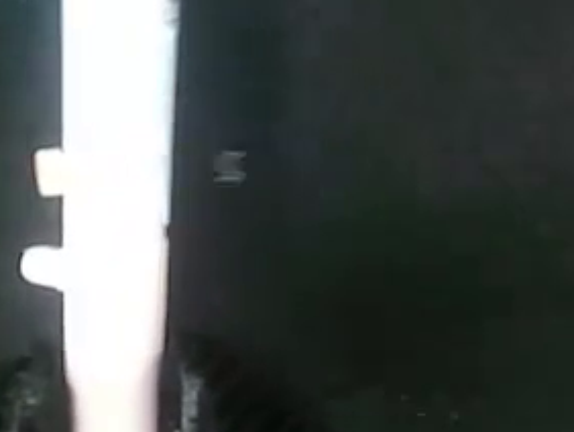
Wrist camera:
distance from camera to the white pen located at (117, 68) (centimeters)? About 10.0 centimeters.
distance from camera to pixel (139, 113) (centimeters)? About 10.3 centimeters.
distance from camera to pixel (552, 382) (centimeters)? About 14.6 centimeters.
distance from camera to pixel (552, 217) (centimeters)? About 13.1 centimeters.
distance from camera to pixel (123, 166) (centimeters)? About 10.6 centimeters.
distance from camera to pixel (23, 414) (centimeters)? About 10.8 centimeters.
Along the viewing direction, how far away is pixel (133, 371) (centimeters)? Roughly 11.8 centimeters from the viewpoint.
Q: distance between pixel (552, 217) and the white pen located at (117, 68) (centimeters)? roughly 6.5 centimeters
